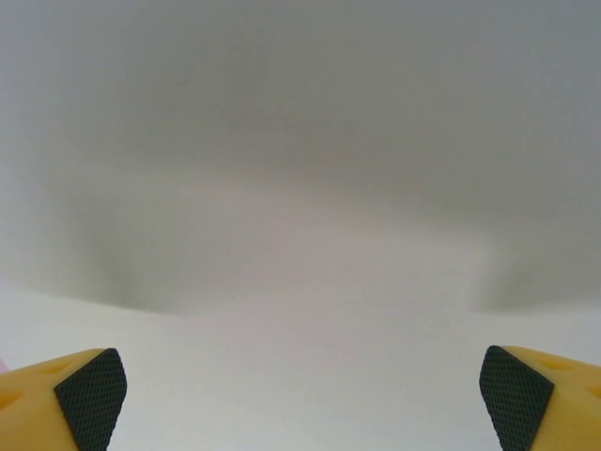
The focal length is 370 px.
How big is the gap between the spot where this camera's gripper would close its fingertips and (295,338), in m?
0.019

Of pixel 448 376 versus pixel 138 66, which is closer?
pixel 138 66

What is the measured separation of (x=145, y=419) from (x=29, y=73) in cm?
11.5

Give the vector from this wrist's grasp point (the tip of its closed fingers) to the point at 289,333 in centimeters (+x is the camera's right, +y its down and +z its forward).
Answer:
(-0.3, -0.3, 1.8)

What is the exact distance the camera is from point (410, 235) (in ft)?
0.310

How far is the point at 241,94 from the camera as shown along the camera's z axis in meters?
0.079

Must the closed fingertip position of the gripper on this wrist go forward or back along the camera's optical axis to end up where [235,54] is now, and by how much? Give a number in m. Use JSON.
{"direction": "back", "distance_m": 0.017}

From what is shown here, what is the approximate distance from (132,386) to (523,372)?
11.5cm

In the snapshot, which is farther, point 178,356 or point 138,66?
point 178,356

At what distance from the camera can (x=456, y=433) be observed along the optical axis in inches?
5.20

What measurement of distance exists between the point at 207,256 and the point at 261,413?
0.066 metres

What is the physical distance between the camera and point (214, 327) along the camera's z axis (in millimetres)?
110

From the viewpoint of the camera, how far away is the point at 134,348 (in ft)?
0.378

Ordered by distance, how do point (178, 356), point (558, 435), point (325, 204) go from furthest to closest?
point (178, 356), point (325, 204), point (558, 435)

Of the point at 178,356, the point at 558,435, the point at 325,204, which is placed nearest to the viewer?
the point at 558,435

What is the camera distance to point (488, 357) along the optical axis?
0.089 meters

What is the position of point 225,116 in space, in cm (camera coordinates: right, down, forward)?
(-1.6, -2.4, 8.1)

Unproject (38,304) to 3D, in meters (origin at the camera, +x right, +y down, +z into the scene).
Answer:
(-0.076, 0.023, 0.108)

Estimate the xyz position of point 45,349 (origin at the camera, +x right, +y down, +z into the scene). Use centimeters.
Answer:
(-8.0, 3.9, 11.6)

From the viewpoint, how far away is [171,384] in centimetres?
12.3

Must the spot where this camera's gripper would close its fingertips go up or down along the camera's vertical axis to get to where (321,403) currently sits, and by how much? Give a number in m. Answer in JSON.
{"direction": "down", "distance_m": 0.025}

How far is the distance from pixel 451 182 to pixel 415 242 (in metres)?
0.018

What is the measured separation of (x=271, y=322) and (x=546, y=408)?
68 millimetres

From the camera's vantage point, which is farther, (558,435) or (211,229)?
(211,229)

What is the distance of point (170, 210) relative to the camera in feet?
0.304

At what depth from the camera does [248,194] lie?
90 millimetres

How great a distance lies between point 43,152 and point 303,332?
0.271 feet
